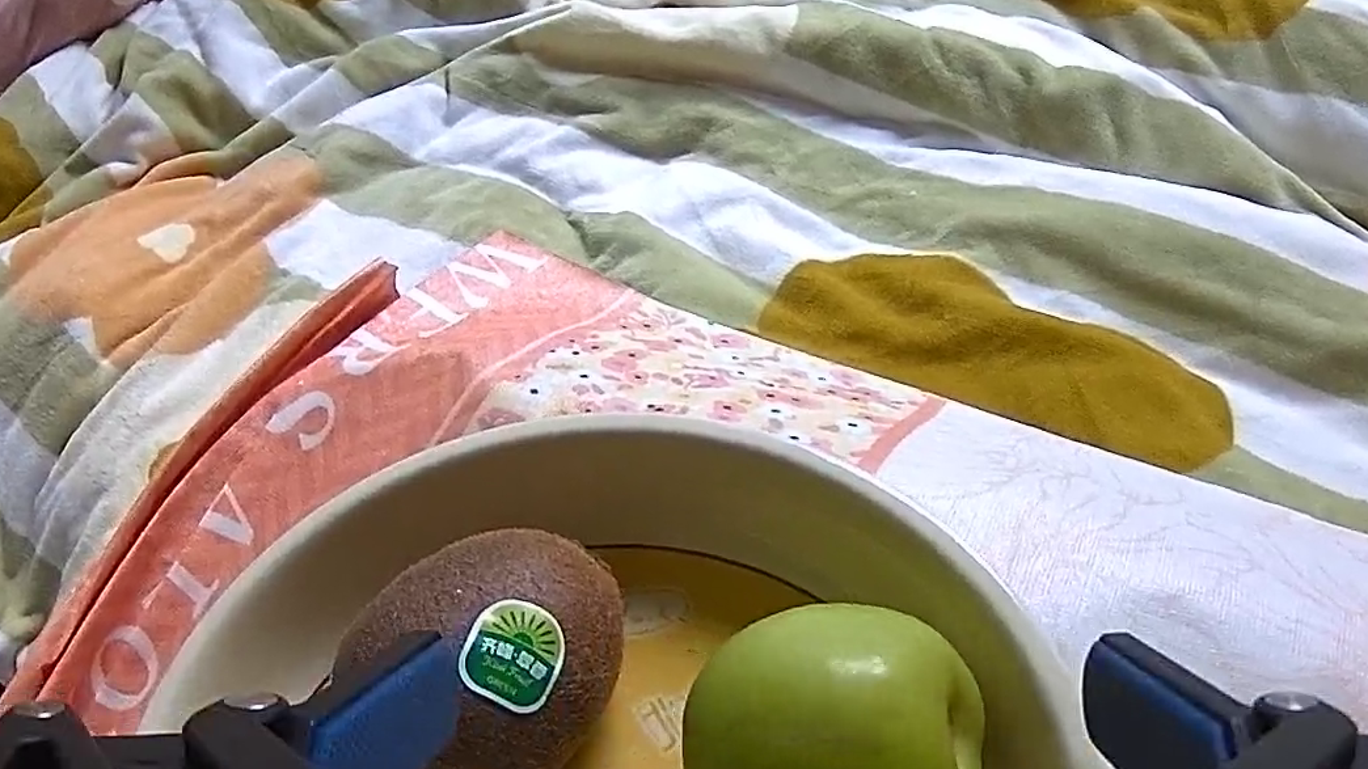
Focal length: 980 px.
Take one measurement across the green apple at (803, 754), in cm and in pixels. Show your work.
Actual span ≈ 4.9 cm
Edge pixels: (683, 754), (979, 754)
Span in pixels = 979 − 683 = 296 px
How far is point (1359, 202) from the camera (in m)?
0.52
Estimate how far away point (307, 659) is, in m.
0.20
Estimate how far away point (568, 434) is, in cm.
21.1
